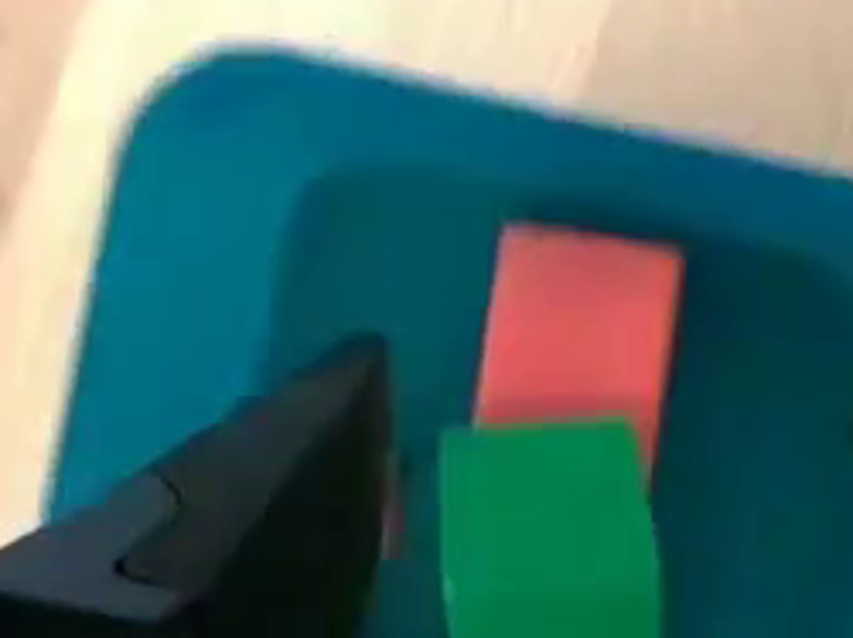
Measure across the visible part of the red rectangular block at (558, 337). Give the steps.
Real span ≈ 3.0 cm
Edges: (484, 324), (673, 357)
Span in the image = √((673 - 484)² + (357 - 324)²) = 192 px
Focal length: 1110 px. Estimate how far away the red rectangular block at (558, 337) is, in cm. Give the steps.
Depth = focal length × real span / span in the image = 1110 × 3.0 / 192 = 17.3 cm
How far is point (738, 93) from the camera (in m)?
0.205
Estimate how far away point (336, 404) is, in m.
0.088
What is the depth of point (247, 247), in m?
0.202
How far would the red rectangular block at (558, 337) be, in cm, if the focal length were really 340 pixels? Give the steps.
Depth = focal length × real span / span in the image = 340 × 3.0 / 192 = 5.3 cm
